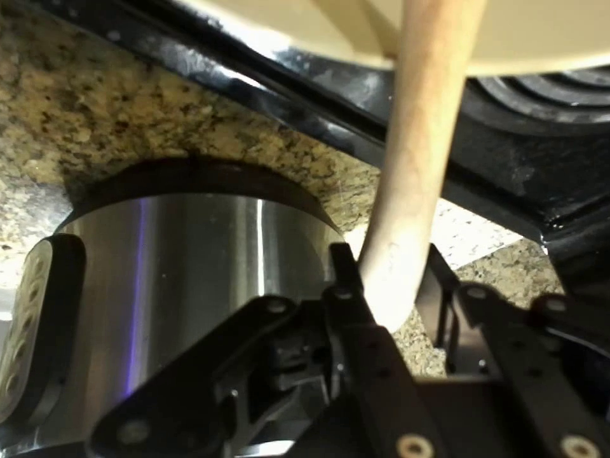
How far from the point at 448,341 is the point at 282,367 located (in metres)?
0.05

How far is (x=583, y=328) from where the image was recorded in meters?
0.11

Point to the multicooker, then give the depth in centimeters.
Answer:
(191, 255), 26.8 centimeters

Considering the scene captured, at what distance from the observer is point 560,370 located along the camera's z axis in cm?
9.0

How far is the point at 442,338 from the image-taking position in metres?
0.14

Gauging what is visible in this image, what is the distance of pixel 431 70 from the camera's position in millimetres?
134

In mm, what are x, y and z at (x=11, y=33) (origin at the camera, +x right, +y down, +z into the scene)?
(-144, -96, 229)

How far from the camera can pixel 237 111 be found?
11.37 inches

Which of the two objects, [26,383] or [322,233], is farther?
[322,233]

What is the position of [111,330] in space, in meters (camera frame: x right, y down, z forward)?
(-0.104, 0.054, 0.249)

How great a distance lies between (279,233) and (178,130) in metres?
0.09

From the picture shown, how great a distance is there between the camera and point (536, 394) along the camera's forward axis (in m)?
0.08

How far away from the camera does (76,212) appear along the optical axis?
30.2cm

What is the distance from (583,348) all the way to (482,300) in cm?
2.5

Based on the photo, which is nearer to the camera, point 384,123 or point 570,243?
point 384,123

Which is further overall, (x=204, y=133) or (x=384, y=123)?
(x=204, y=133)

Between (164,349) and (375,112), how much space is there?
0.16 m

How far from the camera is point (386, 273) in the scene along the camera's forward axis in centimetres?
15.4
